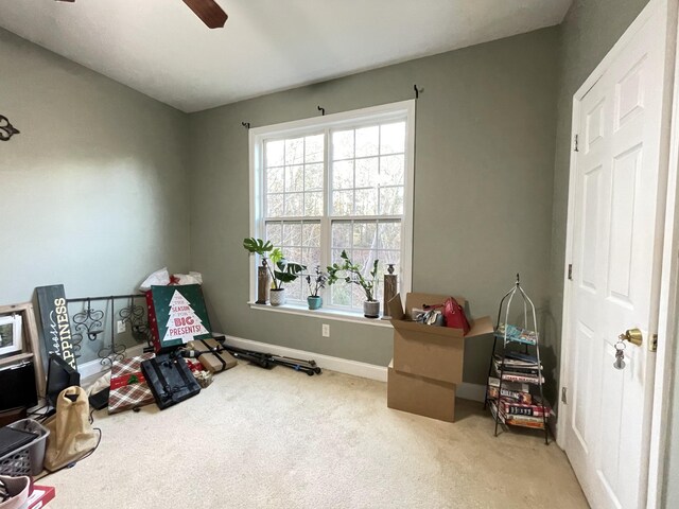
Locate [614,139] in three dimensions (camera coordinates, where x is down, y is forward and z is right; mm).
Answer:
(-498, 1257, 1192)

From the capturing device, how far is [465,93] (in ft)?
7.24

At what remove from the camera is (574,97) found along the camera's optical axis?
65.6 inches

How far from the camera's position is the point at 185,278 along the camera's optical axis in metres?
3.29

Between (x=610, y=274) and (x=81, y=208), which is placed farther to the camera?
(x=81, y=208)

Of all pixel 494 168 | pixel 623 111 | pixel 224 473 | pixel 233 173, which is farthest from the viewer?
pixel 233 173

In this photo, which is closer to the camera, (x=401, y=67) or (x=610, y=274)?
(x=610, y=274)

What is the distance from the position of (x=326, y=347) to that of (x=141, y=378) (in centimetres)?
154

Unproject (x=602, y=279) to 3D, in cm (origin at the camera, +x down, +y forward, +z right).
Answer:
(11, 133, 121)

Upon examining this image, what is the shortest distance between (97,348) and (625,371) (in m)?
3.73

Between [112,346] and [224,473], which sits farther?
[112,346]

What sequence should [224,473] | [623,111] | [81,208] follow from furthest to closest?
[81,208] > [224,473] > [623,111]

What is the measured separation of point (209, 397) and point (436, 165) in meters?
2.59

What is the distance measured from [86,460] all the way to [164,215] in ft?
7.63

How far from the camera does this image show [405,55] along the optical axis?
7.55ft

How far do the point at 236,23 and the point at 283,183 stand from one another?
138cm

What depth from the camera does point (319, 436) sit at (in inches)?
72.9

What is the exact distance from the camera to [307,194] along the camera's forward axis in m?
2.95

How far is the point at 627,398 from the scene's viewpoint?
1097 millimetres

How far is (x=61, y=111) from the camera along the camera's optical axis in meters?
2.38

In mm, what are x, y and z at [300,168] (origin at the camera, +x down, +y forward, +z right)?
(-884, 2967, -396)

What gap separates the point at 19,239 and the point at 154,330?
49.8 inches

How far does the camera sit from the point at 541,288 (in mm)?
2068
